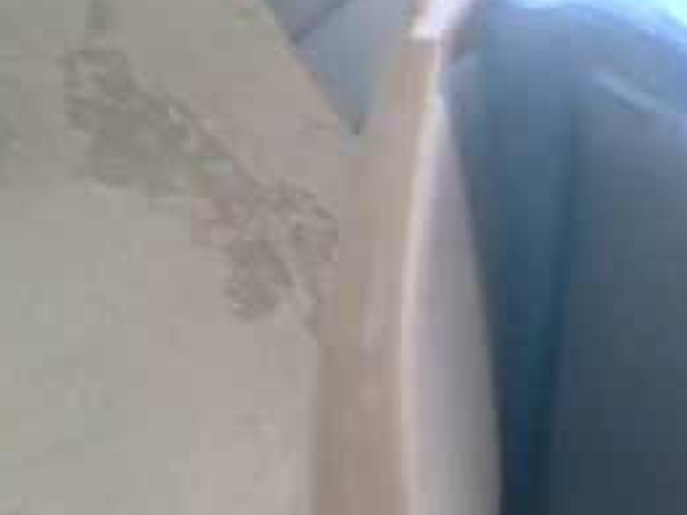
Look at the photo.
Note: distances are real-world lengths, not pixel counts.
The spot at 199,106 and the spot at 648,207 are 495 millimetres apart.
Of the pair the spot at 577,83 and the spot at 262,511, the one farther out is the spot at 262,511.
The distance between the lens and the spot at 614,508 is 86 millimetres.
